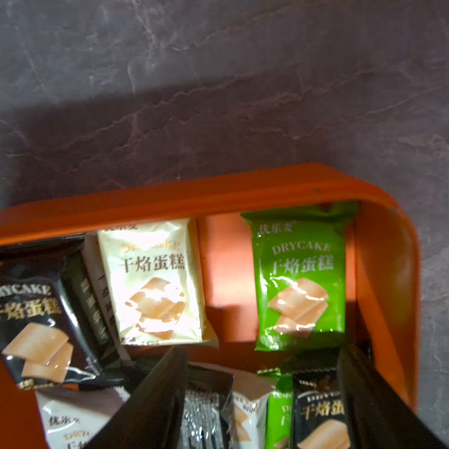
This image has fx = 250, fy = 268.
Is the robot's tool lined up with the white packet at x=154, y=280, allowing 0.028 m of error? Return a boolean.

False

From the fingertips, how far forward (along the gripper axis) is the white packet at x=154, y=280 (m)? Leave out the unit.

0.032

